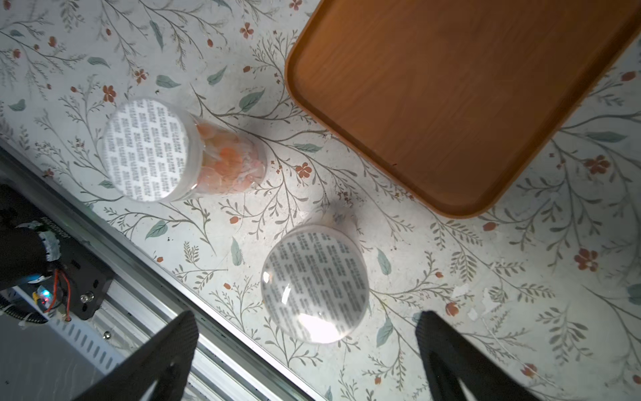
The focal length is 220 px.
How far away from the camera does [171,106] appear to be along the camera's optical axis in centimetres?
12.1

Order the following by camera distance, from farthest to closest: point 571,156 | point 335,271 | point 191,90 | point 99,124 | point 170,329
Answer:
point 99,124, point 191,90, point 571,156, point 335,271, point 170,329

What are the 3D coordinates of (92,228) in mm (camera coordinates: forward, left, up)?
(278, 270, -36)

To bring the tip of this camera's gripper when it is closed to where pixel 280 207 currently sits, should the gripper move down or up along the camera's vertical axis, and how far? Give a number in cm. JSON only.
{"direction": "up", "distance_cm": 4.0}

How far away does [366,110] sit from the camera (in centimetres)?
21.3

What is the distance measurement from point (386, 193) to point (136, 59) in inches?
12.18

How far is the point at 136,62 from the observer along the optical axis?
256 millimetres

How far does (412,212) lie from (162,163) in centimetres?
20.3

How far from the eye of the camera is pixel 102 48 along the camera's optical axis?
262 millimetres

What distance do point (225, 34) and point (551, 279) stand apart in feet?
1.241

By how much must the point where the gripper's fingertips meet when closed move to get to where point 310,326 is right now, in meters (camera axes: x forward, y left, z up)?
(0.016, 0.001, -0.009)

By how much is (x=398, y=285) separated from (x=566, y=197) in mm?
157

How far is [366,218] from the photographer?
222 mm

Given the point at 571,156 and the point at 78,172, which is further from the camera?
the point at 78,172

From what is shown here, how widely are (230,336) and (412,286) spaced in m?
0.205

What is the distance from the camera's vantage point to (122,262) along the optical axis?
27.5 cm

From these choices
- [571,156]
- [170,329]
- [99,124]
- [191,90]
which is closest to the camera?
[170,329]

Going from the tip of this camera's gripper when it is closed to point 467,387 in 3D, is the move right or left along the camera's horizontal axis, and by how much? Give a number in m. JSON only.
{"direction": "right", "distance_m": 0.046}

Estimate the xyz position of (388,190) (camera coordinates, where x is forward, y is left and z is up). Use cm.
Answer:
(21.7, -7.5, 0.6)

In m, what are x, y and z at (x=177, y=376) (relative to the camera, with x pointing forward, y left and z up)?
(0.082, 0.049, -0.061)

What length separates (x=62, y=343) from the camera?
11.55 inches

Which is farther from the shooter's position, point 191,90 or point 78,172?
point 78,172

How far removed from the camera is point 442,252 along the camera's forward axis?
21.2 centimetres

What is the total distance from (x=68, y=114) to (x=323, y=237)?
36.4cm

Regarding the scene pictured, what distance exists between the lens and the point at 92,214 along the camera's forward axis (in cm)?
27.6

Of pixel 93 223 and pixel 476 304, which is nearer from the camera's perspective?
pixel 476 304

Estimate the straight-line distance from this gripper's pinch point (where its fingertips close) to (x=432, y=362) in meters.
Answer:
0.048
